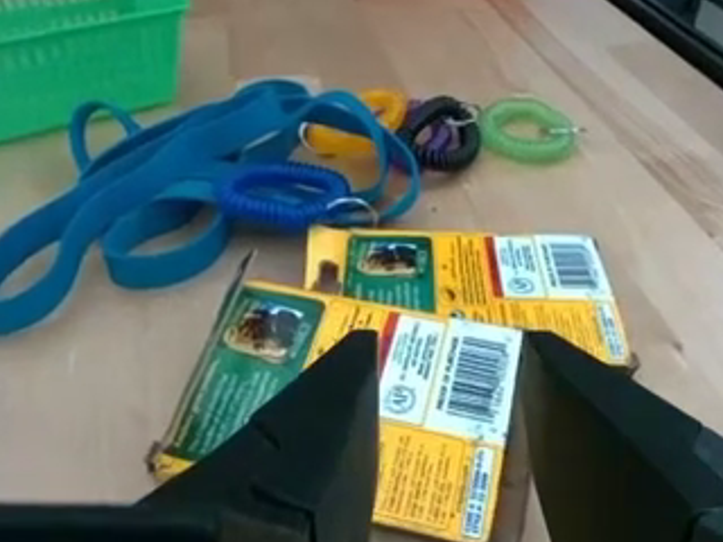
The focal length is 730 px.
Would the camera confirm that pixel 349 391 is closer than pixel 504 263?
Yes

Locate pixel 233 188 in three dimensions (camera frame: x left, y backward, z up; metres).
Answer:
(0.052, -0.299, 0.034)

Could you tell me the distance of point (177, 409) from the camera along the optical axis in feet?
0.727

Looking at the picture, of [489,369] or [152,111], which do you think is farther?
[152,111]

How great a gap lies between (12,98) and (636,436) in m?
0.334

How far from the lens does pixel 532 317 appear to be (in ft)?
0.826

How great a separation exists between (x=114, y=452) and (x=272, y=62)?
0.274m

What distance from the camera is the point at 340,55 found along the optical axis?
440 millimetres

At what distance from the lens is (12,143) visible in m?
0.350

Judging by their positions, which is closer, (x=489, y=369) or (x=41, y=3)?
(x=489, y=369)

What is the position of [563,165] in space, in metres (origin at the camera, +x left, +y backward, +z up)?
(-0.099, -0.353, 0.051)

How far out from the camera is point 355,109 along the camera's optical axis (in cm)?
31.7

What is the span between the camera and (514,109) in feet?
1.239

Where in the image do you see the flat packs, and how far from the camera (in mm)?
[428, 376], 222 mm

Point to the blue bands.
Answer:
(157,206)

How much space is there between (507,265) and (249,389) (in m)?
0.107

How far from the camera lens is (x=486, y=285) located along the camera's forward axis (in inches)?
10.36

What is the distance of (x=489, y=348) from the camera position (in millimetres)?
226

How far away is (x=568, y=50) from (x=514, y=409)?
12.18 inches
